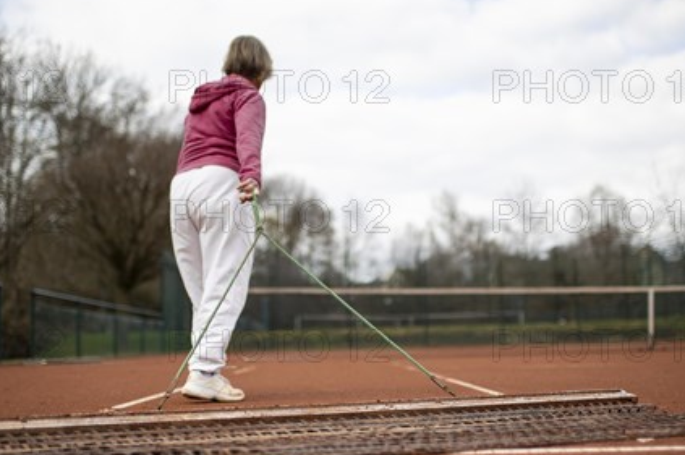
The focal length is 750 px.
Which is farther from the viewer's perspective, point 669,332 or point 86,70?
point 86,70

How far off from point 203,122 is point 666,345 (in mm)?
15778

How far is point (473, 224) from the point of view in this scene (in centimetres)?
4767

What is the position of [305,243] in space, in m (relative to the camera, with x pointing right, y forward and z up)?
(-2.15, 43.25, -0.95)

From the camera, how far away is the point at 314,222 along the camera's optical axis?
144 ft

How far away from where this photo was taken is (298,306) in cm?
2468

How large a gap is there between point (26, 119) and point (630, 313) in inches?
788

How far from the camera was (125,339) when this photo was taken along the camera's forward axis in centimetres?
2188

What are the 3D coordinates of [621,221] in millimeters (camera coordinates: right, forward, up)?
(10067, 27435, 220)

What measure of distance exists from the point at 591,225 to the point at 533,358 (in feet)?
57.2

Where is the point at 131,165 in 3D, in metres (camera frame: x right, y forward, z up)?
(-9.58, 34.15, 2.79)

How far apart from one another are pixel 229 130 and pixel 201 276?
0.98 meters

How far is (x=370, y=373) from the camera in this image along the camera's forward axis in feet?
27.2

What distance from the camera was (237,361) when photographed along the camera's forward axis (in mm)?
12822

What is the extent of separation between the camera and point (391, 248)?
28.4 metres

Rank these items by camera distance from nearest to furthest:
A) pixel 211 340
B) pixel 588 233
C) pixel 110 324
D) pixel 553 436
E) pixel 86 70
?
pixel 553 436
pixel 211 340
pixel 110 324
pixel 588 233
pixel 86 70

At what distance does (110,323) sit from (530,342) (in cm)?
1205

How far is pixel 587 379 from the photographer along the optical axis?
6.46 m

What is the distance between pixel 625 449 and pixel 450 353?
14.7 metres

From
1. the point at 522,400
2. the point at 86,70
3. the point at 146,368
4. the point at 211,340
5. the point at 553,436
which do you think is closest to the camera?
the point at 553,436

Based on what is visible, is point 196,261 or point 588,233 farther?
point 588,233

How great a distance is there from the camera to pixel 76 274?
32058mm

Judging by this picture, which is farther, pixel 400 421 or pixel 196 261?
pixel 196 261
